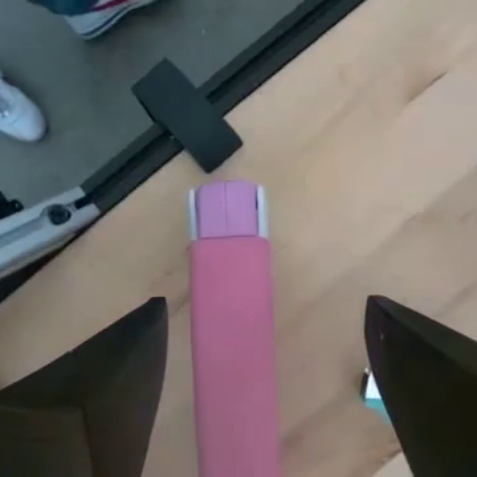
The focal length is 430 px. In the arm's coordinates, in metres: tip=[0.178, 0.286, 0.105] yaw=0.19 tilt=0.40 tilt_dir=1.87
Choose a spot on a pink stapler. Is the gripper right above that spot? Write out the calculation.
Pink stapler: pixel (233, 330)
Spot straight below the gripper: (261, 290)
Gap right in the image ≈ -0.011 m
Gap up in the image ≈ -0.016 m
Image right, in the arm's axes = (cos(yaw), sin(yaw)) = (cos(0.19), sin(0.19)) = (0.982, 0.189)
Image up, in the arm's axes = (-sin(yaw), cos(yaw)) = (-0.189, 0.982)
Move = gap right × image right + gap up × image up = -0.011 × (0.982, 0.189) + (-0.016) × (-0.189, 0.982) = (-0.008, -0.018) m
New position = tip + move = (0.178, 0.286) + (-0.008, -0.018) = (0.170, 0.268) m
Distance to move = √((-0.008)² + (-0.018)²) = 0.01970 m
Lined up (within 0.02 m)? 0.01970 < 0.02, so yes
